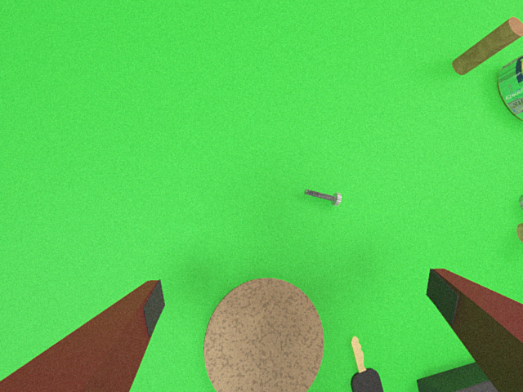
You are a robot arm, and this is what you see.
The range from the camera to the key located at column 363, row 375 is 0.23 meters.
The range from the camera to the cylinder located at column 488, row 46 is 0.31 meters.
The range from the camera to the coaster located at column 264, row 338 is 0.21 meters.
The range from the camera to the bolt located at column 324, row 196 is 0.25 meters.
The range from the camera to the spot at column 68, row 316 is 0.19 meters.
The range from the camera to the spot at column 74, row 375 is 0.07 meters.
